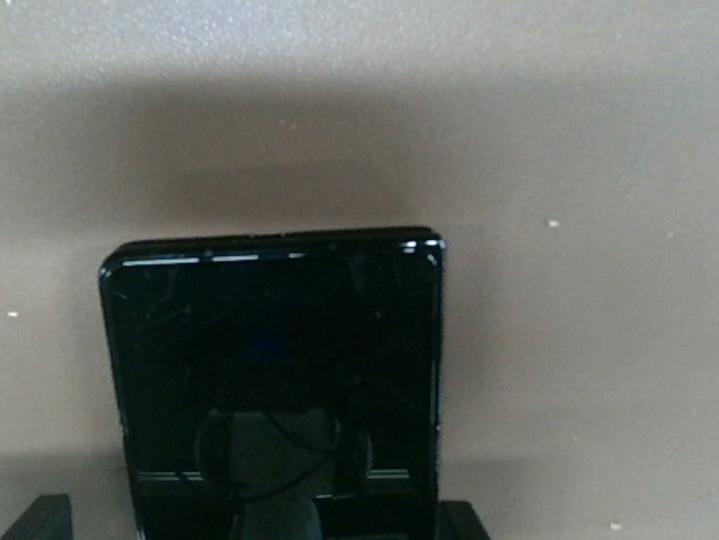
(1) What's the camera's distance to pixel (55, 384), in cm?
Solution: 13.8cm
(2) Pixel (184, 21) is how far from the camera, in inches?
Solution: 4.7in
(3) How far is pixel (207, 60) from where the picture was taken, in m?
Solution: 0.122m
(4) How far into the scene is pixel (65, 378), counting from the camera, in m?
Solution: 0.137m
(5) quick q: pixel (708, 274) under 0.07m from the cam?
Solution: No
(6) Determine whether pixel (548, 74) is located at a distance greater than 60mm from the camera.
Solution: Yes
